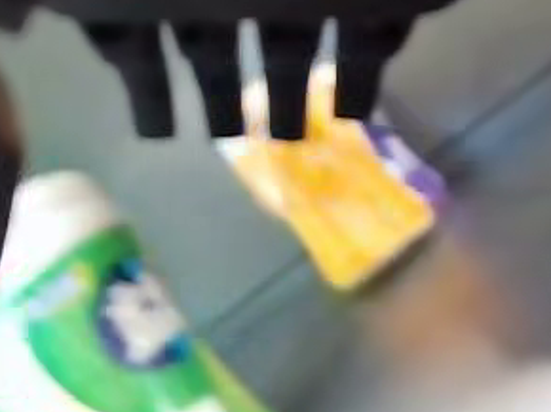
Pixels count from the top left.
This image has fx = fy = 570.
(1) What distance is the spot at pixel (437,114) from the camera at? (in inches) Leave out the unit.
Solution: 10.0
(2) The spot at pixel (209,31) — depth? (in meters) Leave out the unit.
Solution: 0.118
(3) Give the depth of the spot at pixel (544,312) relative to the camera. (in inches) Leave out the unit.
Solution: 3.4
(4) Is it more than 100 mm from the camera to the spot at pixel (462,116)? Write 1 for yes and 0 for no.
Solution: 1
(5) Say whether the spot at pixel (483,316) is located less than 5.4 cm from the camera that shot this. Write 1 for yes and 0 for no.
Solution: 0
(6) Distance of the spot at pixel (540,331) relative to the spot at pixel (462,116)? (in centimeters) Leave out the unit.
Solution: 18.4
